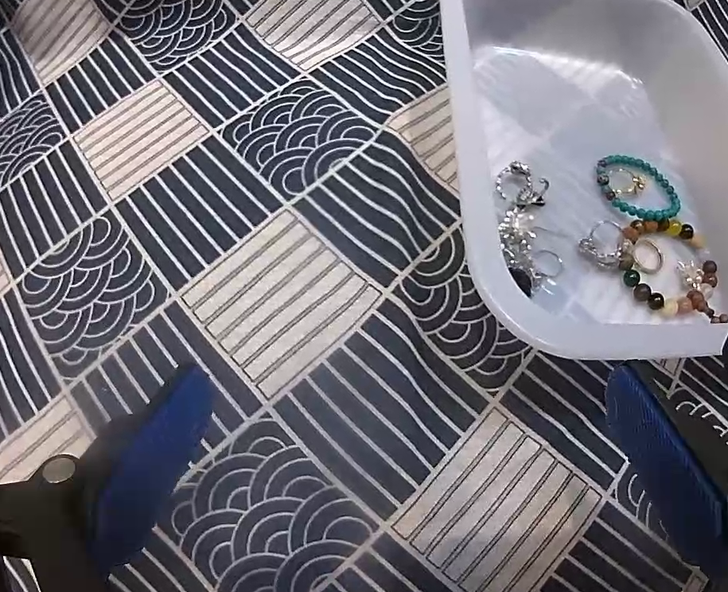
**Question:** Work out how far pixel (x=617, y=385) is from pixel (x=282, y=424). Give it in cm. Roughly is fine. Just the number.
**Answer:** 15

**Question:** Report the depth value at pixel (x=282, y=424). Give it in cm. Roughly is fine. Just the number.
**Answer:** 21

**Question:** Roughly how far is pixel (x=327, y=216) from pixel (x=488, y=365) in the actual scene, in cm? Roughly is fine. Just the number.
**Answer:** 11

